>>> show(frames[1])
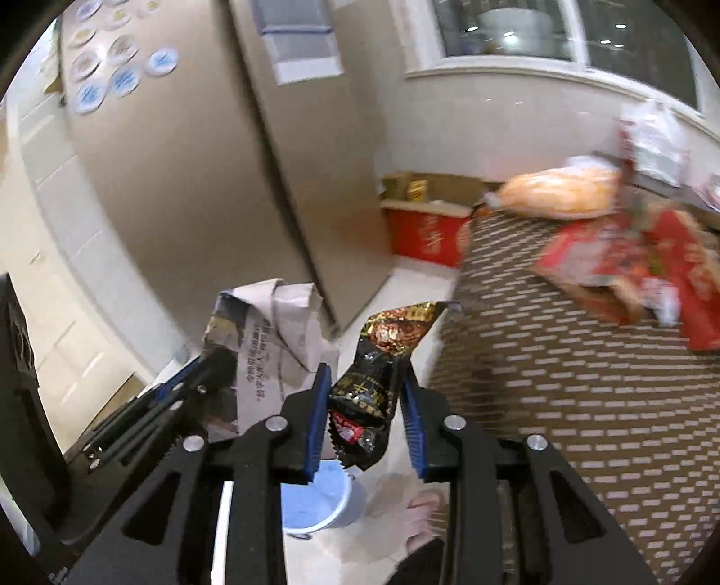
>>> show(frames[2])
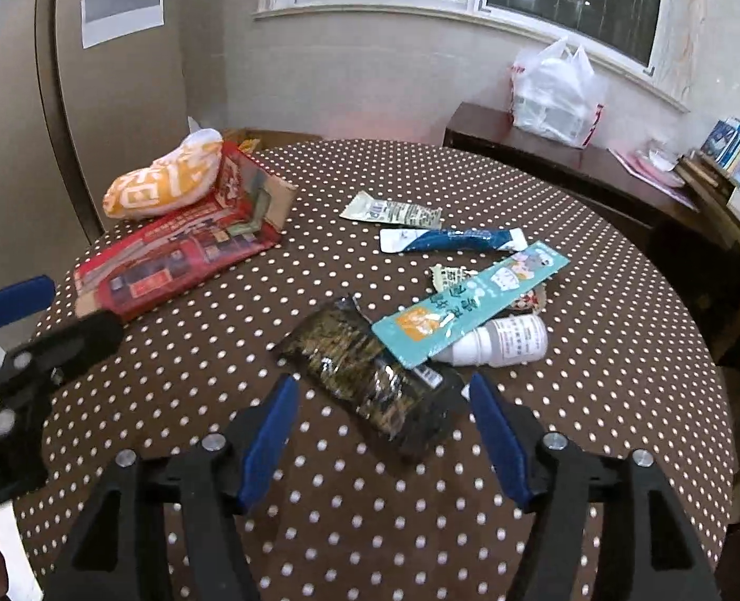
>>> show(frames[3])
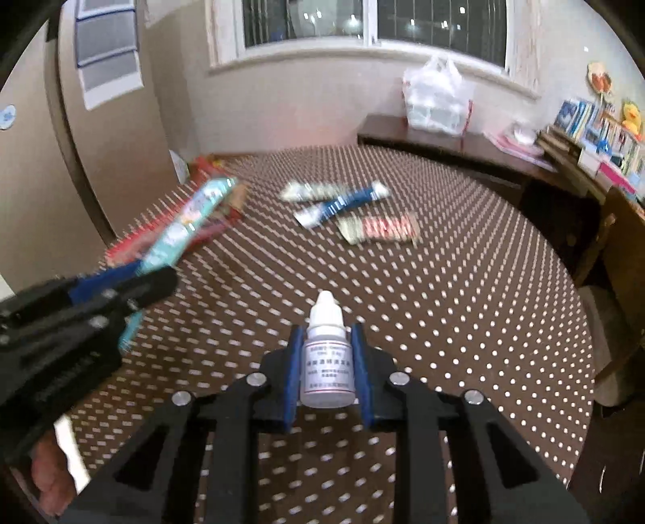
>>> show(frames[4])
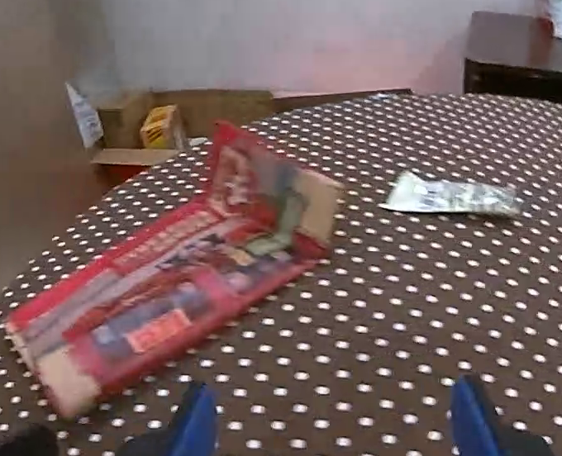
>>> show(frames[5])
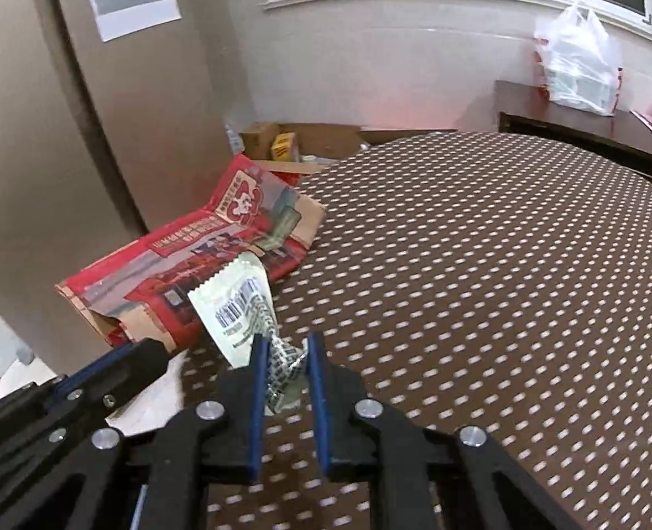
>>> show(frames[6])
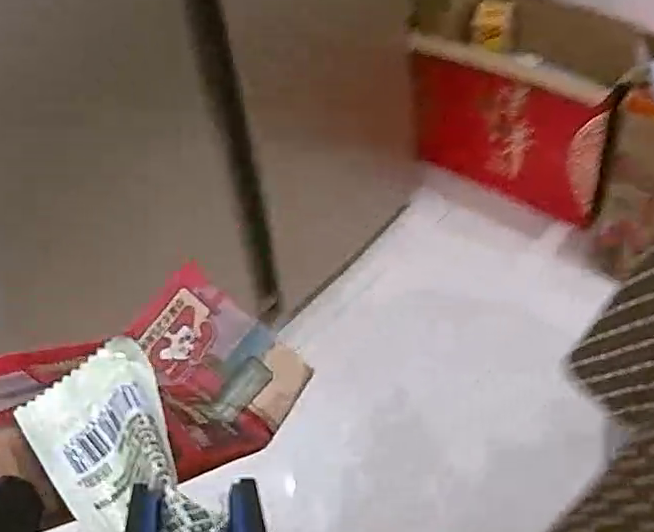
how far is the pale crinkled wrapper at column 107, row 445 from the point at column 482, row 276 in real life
106.8 centimetres.
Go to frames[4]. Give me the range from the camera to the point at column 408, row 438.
17.2 centimetres.
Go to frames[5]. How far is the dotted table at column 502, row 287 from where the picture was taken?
21.0 centimetres.
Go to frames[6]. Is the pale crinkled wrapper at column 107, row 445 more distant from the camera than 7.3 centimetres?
Yes.
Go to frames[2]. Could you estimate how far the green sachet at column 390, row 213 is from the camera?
24.2 centimetres.
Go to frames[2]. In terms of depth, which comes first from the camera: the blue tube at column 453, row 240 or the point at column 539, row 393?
The point at column 539, row 393.
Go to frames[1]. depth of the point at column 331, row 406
10.2 centimetres.
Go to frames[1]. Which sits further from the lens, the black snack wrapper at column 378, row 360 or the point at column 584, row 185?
The point at column 584, row 185.
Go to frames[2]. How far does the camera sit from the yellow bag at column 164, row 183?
19.9 centimetres.
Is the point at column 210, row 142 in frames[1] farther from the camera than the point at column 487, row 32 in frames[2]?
No.
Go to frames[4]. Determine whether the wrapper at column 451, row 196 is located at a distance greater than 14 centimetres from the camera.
Yes.
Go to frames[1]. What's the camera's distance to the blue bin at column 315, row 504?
58.3 centimetres.
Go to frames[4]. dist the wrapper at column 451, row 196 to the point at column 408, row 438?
16.0 centimetres.
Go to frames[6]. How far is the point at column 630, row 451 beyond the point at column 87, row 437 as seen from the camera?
7.2 centimetres.
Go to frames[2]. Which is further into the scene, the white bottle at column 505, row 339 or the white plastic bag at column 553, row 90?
The white plastic bag.
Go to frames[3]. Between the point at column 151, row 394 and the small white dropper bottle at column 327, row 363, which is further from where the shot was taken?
The point at column 151, row 394.
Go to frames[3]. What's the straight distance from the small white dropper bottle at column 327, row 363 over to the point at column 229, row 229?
18.9 centimetres.
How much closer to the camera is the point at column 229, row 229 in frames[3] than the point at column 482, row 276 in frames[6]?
91.0 centimetres.
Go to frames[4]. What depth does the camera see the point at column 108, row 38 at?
137.8 centimetres.
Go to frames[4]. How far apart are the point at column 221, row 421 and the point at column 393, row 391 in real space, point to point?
7.0 centimetres.
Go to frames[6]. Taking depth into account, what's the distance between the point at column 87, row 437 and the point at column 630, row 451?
19.5 centimetres.
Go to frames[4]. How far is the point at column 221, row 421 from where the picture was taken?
19.1 centimetres.
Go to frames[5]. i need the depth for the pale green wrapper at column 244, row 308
14.9 centimetres.
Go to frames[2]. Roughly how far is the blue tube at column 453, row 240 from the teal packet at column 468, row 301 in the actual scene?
6.6 centimetres.
